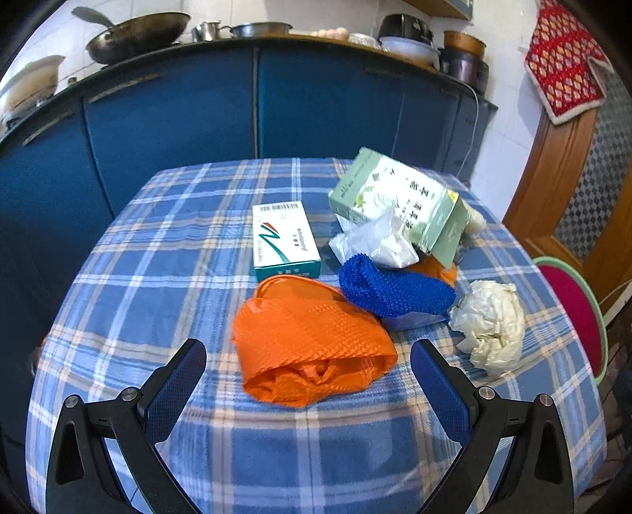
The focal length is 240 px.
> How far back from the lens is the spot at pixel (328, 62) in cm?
~42.8 centimetres
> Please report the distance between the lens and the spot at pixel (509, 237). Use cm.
~26.1 centimetres
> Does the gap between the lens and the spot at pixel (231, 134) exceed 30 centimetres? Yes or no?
yes
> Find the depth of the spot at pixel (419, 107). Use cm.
~64.1 centimetres
